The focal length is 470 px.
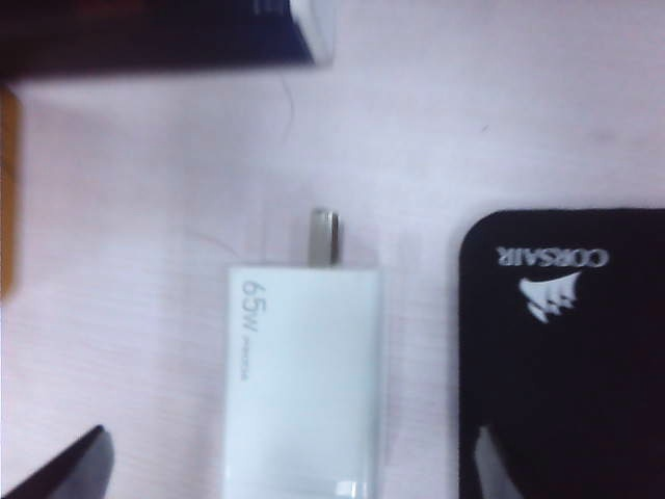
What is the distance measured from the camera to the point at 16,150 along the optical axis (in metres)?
0.181

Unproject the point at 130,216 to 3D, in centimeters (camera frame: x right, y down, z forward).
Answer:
(-7.8, -1.2, 17.8)

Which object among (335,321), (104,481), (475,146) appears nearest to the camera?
(104,481)

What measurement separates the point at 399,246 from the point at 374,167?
1.10 inches

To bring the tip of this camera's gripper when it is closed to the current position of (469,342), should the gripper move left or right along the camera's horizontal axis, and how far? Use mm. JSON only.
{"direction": "right", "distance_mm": 51}

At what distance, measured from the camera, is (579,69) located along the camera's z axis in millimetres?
147

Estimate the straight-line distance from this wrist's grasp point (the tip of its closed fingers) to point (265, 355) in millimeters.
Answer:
42

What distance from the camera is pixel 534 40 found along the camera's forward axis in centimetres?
14.9

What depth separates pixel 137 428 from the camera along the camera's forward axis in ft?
0.579

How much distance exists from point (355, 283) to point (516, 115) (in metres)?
0.075

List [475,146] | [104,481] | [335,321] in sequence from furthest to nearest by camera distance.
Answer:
[475,146] → [335,321] → [104,481]

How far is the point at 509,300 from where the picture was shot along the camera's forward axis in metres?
0.148

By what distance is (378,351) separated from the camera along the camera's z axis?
13.3cm

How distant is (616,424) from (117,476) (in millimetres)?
136

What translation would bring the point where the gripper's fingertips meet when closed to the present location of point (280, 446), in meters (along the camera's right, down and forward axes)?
(-0.008, 0.020, 0.040)

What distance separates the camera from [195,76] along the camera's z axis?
17.3 centimetres

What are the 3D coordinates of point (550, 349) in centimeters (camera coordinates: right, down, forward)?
(6.5, 3.1, 14.6)

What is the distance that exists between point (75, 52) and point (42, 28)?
1.6 centimetres

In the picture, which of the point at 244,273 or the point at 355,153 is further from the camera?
the point at 355,153

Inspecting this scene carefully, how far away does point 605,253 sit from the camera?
0.143 meters

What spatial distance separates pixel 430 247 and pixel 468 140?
0.120ft

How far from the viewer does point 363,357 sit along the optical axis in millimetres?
132

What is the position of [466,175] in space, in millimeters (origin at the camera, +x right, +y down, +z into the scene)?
(41, -24, 154)

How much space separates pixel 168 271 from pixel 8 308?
0.071 meters

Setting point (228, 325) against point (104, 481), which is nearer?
point (104, 481)

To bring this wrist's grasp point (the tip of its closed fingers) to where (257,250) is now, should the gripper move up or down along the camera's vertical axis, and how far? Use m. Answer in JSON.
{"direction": "up", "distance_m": 0.036}
